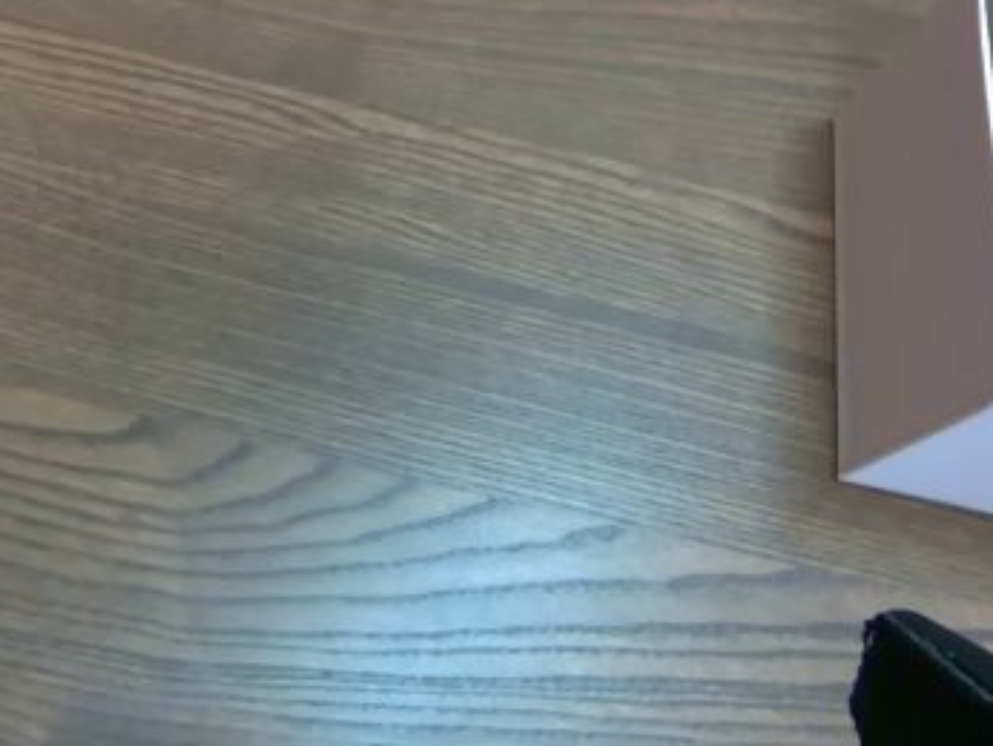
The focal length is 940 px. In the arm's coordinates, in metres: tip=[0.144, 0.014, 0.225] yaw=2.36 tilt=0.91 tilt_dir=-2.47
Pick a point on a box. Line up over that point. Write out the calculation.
Box: at (957, 437)
Where the gripper would land: (296, 717)
Error right in the picture ≈ 0.210 m
Error up in the picture ≈ 0.086 m
Picture right, in the arm's axes = (cos(yaw), sin(yaw)) = (cos(2.36), sin(2.36)) = (-0.710, 0.704)
Picture up, in the arm's axes = (-sin(yaw), cos(yaw)) = (-0.704, -0.710)
Move = error right × picture right + error up × picture up = 0.210 × (-0.710, 0.704) + 0.086 × (-0.704, -0.710) = (-0.210, 0.087) m
Target = tip + move = (0.144, 0.014) + (-0.210, 0.087) = (-0.066, 0.101) m
Length of the move = √((-0.210)² + 0.087²) = 0.227 m
Lined up before moving (within 0.02 m)? 0.227 ≥ 0.02, so no
